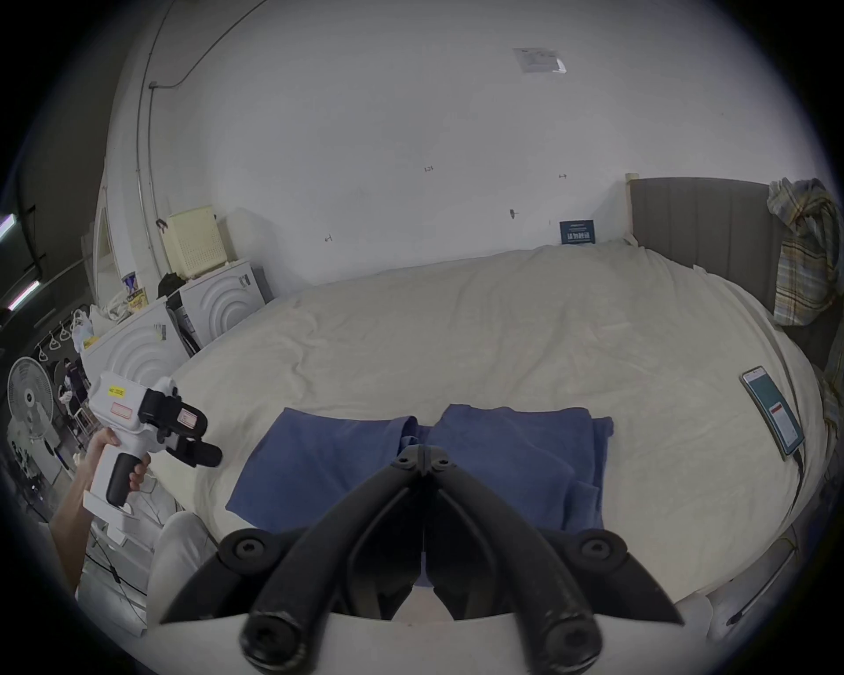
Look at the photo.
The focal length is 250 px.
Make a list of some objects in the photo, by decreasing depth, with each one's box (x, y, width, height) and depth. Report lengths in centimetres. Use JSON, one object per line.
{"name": "white washing machine", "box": [179, 260, 86, 88], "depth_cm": 107.3}
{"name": "dark blue box", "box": [560, 220, 35, 24], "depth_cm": 95.9}
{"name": "blue folded cloth", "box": [227, 405, 386, 128], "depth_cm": 16.5}

